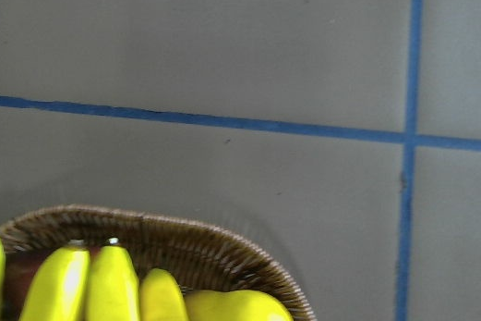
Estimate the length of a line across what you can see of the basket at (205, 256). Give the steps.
Physical span ≈ 23.3 cm
Edges: (23, 214), (303, 293)
Span in pixels = sqrt((303 - 23)^2 + (293 - 214)^2) = 291 px
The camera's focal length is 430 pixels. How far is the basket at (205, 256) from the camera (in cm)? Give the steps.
Distance = focal length * physical span / span in pixels = 430 * 23.3 / 291 = 34.4 cm
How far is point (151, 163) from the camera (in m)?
0.393
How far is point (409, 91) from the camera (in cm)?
37.9
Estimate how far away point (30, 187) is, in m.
0.400
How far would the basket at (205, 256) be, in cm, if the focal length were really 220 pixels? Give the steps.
Distance = focal length * physical span / span in pixels = 220 * 23.3 / 291 = 17.6 cm
